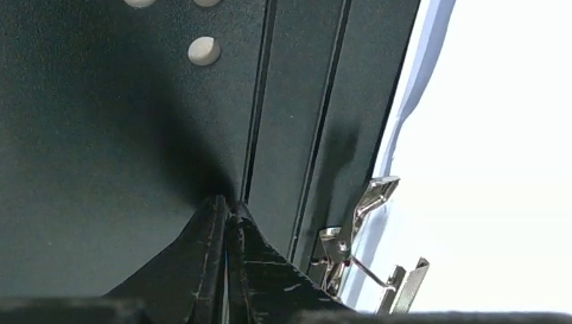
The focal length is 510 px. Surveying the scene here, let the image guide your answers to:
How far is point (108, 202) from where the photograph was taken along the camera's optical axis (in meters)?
0.135

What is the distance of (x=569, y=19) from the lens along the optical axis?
157 mm

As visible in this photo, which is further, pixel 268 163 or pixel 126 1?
pixel 268 163

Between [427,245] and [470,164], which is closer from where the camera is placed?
[470,164]

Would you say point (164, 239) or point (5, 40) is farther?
point (164, 239)

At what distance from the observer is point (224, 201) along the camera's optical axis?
0.141 meters

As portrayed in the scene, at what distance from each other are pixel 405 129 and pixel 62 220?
0.337ft

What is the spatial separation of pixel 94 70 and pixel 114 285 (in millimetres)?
73

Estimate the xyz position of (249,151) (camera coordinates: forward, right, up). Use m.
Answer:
(0.143, -0.010, 0.003)

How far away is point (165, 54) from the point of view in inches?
4.65

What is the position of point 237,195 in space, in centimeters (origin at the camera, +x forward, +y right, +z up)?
(15.1, -1.4, -1.0)

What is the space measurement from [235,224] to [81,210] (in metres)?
0.046

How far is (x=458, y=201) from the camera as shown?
0.188m

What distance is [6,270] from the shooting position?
0.137 m

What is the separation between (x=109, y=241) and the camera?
0.144 metres

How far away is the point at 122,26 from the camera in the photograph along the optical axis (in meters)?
0.111

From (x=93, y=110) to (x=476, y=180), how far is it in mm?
130

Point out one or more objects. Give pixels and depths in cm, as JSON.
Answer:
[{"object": "clip", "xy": [375, 198], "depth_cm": 17.3}]
